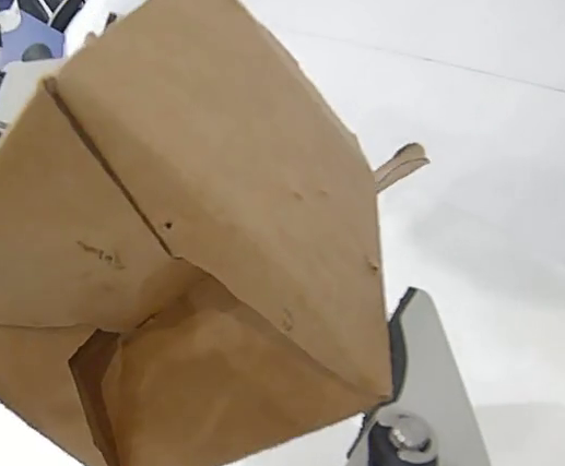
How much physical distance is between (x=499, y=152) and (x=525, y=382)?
1.114 metres

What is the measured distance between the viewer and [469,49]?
1610mm

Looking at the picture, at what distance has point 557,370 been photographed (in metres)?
0.334

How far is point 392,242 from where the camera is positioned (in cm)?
42.9

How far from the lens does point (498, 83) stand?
149.3cm

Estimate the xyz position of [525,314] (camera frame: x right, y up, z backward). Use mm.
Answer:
(143, -50, -361)

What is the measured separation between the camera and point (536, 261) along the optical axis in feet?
1.244

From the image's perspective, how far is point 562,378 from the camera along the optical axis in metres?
0.331

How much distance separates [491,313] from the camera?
0.369 metres

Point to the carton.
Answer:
[202,208]

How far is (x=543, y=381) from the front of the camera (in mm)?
333

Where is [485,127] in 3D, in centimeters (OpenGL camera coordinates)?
(46.7, 24.8, -142.3)
